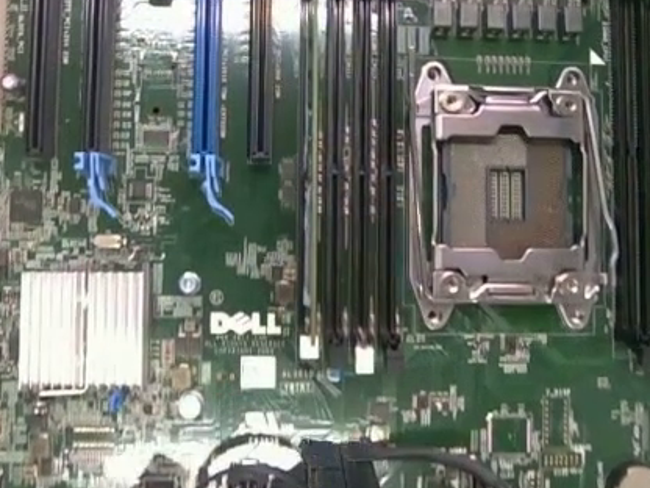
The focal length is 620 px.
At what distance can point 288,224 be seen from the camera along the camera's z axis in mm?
234

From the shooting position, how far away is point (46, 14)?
0.224m

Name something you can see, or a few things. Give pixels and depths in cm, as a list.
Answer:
- socket (505, 196): 23.9 cm

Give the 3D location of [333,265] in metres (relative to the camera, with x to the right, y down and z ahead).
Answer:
(0.003, 0.008, 0.232)

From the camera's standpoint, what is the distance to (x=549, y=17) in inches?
9.40

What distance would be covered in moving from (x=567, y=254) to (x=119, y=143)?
0.176 metres

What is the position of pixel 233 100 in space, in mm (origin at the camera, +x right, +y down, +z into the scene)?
(-35, -55, 234)

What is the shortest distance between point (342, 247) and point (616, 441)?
0.131 metres

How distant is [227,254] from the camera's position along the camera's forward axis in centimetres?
23.2

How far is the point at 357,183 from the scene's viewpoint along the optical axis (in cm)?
23.4

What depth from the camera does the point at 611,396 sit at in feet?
0.795

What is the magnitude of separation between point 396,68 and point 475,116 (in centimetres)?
3.6

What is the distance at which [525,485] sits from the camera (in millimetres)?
238

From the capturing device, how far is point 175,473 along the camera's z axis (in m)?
0.227

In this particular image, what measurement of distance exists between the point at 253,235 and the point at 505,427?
0.121 m
